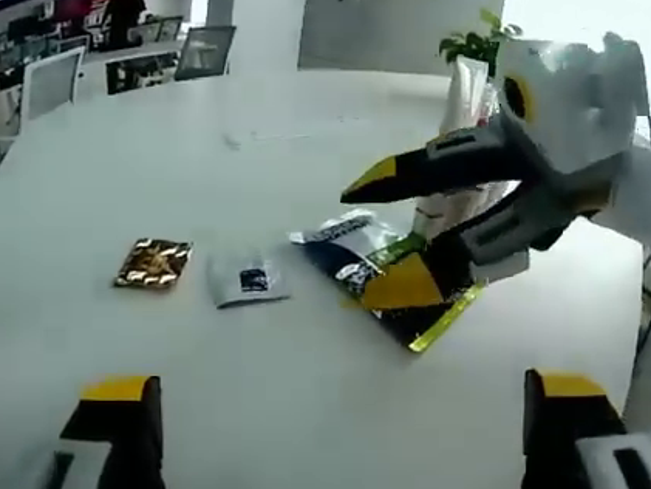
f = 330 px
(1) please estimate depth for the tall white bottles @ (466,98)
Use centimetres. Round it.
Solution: 23
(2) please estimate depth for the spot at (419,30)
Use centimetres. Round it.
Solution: 231
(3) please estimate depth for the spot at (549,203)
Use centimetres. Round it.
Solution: 14
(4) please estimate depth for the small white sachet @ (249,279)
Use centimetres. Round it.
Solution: 26
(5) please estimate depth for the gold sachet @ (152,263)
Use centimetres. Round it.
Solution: 26
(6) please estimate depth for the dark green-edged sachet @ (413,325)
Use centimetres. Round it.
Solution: 24
